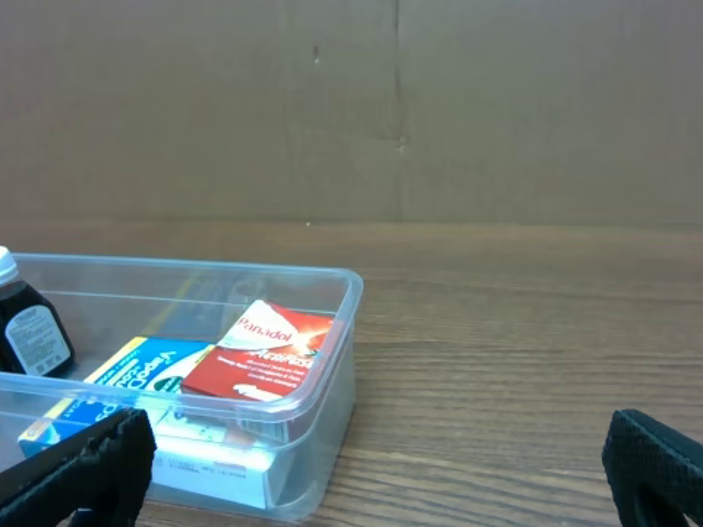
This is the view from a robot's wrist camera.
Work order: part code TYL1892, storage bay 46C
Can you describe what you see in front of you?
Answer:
A clear plastic container sits on a wood-grain surface, with a plain brown backdrop behind it. Inside are a red Panadol box, blue and white packaging, and a dark bottle with a white label and a light cap. Two black gripper fingers show at the bottom corners of the view.
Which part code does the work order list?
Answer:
TYL1892
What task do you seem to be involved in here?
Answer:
Possibly packing or picking medicine items
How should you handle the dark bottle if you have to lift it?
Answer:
Grip it gently around the body and keep it upright so that nothing can leak.
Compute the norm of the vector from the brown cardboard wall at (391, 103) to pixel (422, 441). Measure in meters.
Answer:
0.414
